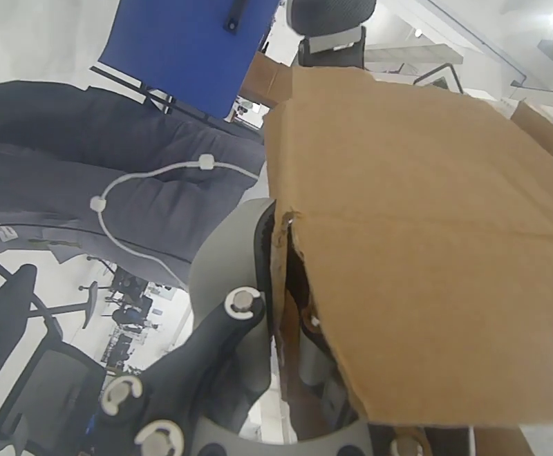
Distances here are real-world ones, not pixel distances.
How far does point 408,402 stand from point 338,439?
1.5 centimetres

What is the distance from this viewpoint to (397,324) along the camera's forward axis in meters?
0.07

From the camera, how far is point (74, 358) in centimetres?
141.6

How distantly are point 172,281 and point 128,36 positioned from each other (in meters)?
0.47

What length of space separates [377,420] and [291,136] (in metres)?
0.09

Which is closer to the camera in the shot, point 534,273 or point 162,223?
point 534,273

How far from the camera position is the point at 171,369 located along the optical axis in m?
0.07

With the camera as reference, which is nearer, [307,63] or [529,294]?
[529,294]

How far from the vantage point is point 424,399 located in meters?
0.06

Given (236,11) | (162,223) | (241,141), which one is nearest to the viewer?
(236,11)

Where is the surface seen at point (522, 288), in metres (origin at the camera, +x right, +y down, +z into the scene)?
(0.063, 0.015, 0.080)

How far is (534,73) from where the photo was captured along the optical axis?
484.1 cm

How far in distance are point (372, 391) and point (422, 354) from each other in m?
0.01

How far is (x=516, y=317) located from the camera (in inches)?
2.97

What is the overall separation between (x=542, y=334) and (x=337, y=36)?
215 millimetres

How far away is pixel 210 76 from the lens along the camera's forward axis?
1.749 ft

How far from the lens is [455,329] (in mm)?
73

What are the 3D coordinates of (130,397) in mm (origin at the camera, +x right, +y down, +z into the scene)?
(-30, 35, 68)

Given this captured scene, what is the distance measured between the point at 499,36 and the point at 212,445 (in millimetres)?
6725

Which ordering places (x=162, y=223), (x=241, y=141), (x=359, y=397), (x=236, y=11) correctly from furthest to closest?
(x=241, y=141) > (x=162, y=223) > (x=236, y=11) > (x=359, y=397)

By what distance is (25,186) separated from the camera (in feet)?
2.02

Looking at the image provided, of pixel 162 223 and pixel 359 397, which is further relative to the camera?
pixel 162 223

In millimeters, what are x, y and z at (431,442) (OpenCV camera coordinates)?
(31, 43, 64)
